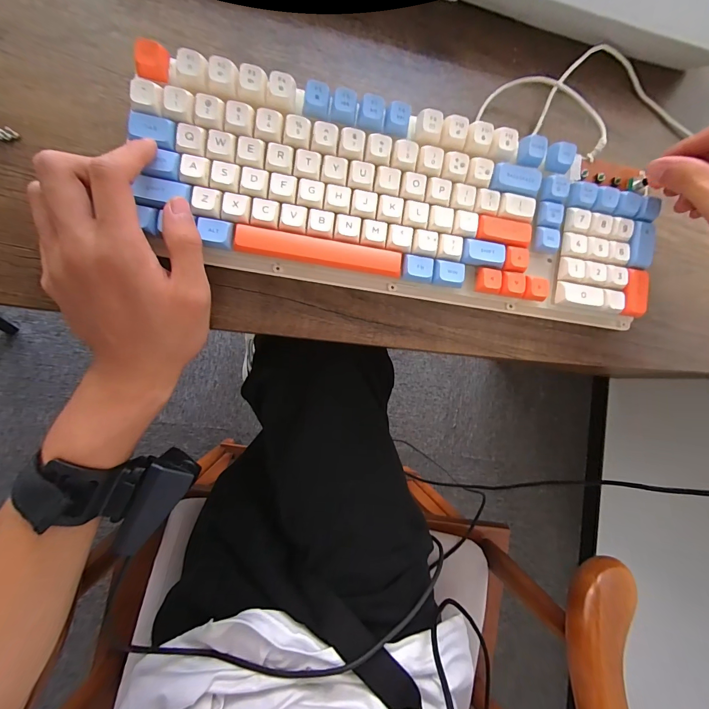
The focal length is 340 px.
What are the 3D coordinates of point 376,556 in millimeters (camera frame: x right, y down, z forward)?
(22, 199, 335)

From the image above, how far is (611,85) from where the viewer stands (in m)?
0.307

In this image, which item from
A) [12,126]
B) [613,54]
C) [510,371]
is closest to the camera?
[12,126]

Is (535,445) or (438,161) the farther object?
(535,445)

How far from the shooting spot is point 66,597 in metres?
0.221

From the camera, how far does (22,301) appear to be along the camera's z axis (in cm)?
22.6

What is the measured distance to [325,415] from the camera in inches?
13.86

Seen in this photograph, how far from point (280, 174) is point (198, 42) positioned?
133 mm

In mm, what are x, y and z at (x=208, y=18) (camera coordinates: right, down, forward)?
(-110, -253, 257)

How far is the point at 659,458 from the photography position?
0.974m

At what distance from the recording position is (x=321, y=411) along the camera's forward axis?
13.82 inches

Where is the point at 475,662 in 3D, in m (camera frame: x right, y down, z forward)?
(0.179, 0.456, 0.505)

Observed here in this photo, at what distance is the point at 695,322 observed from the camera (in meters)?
0.315

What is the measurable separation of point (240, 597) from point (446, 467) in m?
0.802

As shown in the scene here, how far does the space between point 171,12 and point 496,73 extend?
26.3 cm

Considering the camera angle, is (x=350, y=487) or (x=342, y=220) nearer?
(x=342, y=220)

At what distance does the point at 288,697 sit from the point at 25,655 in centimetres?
21.3

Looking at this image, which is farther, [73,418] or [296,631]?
[296,631]

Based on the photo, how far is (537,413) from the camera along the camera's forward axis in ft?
3.625

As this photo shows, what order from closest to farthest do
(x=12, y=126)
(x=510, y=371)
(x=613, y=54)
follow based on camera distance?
(x=12, y=126)
(x=613, y=54)
(x=510, y=371)

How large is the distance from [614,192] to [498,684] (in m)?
1.348

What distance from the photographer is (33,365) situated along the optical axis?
0.880 m

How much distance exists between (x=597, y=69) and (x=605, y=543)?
4.004 feet
